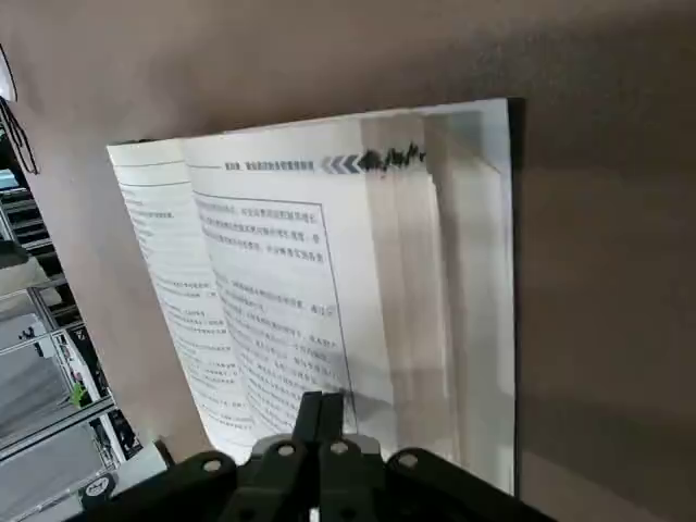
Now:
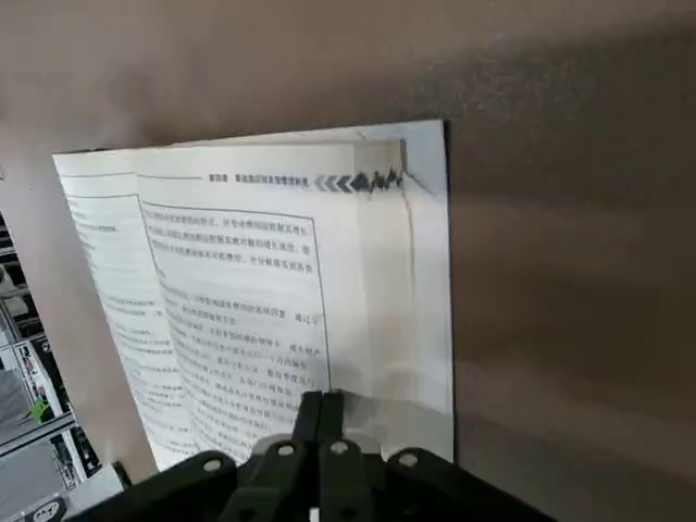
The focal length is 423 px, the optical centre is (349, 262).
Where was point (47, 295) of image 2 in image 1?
[85, 284]
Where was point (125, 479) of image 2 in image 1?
[168, 458]
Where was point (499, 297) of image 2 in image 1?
[572, 271]
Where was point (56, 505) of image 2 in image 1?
[105, 480]
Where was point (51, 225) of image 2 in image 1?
[90, 216]
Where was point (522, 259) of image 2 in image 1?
[598, 233]
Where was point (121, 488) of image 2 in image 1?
[164, 467]
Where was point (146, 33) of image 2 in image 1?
[194, 23]
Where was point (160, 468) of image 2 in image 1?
[211, 445]
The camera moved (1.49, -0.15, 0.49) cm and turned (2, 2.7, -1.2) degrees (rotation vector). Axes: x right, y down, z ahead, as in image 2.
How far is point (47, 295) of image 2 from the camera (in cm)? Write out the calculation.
In image 1: (85, 284)
Lens distortion: small
Corrected for the turn = (85, 284) rotated by (-2, -2.7, 1.2) degrees = (55, 294)
Disparity in x = 55 - 47 = 8 px, too small to triangulate
Depth by eye ≈ 86.9 cm
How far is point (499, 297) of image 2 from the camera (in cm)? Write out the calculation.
In image 1: (572, 271)
Lens distortion: small
Corrected for the turn = (572, 271) rotated by (-2, -2.7, 1.2) degrees = (547, 290)
Disparity in x = 547 - 499 = 48 px
Pixels from centre = 547 - 349 = 198 px
Depth = (focal length · move right - pixels from centre · move ahead) / disparity = (423 · 1.49 - 198 · 0.49) / 48 = (630.27 - 97.02) / 48 = 533.25 / 48 = 11.1 cm
